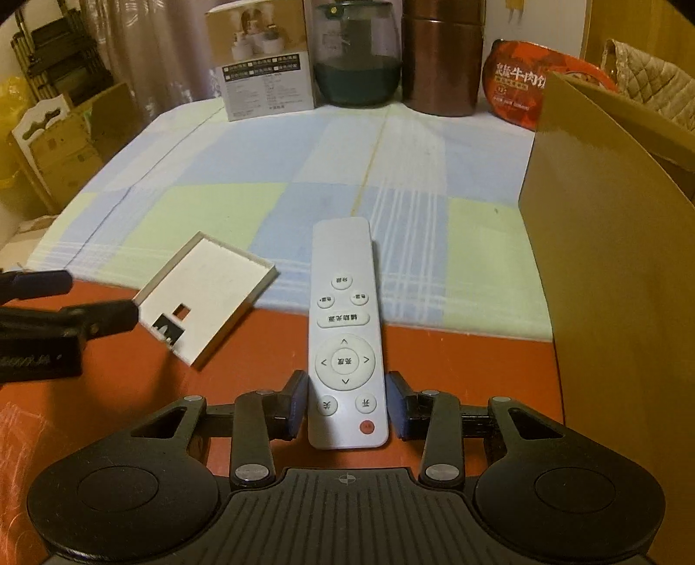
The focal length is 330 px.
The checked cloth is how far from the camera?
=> approximately 11.8 inches
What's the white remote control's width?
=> approximately 1.3 inches
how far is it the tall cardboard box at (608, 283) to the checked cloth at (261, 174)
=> approximately 11.8 inches
